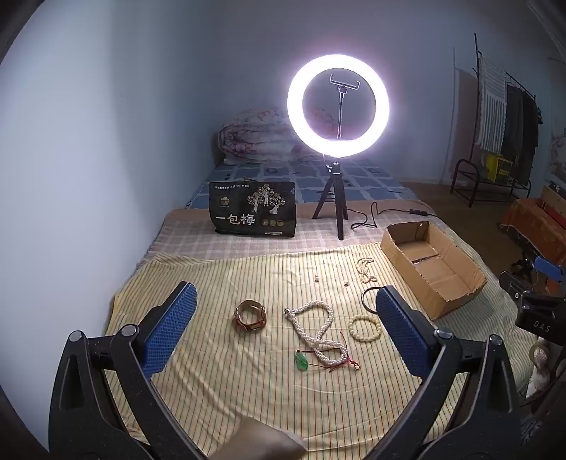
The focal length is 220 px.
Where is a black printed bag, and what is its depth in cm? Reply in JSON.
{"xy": [251, 209], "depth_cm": 57.2}
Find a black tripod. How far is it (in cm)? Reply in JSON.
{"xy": [336, 185], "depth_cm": 56.5}
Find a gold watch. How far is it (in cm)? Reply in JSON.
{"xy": [250, 316], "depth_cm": 37.3}
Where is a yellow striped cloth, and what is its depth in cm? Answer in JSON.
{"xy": [219, 375], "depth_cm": 26.7}
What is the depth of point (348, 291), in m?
0.419
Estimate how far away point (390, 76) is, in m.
1.412
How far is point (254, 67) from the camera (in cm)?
135.3
